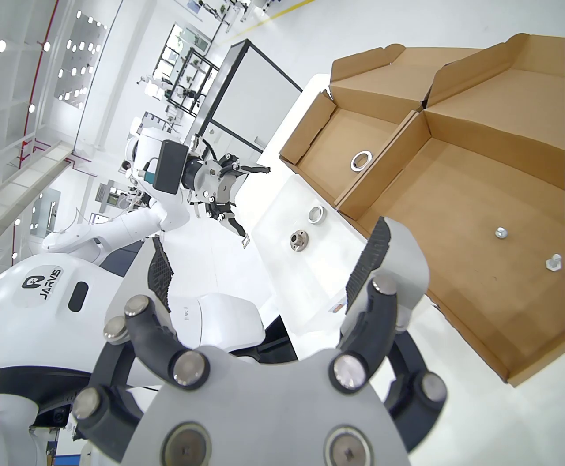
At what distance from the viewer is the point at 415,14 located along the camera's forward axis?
4.216 ft

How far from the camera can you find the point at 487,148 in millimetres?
273

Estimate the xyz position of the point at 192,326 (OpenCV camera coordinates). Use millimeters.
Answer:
(-188, 243, 512)

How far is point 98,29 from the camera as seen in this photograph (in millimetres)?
4075

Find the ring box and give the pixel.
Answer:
(329, 145)

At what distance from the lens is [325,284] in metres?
0.450

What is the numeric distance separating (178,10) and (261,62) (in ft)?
18.530

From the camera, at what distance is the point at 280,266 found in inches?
23.05

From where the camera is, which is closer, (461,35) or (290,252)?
(290,252)

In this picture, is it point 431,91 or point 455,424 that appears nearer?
point 455,424

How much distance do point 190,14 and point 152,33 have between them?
0.945 metres

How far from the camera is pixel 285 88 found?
40.35 inches

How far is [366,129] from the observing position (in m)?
0.492

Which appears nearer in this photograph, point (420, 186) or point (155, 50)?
point (420, 186)

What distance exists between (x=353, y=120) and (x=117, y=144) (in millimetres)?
6466

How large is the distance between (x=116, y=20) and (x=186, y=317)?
6.522 metres

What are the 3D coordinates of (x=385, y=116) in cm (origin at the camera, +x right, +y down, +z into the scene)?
(25.4, -24.2, 44.6)

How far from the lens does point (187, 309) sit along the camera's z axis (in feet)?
1.770
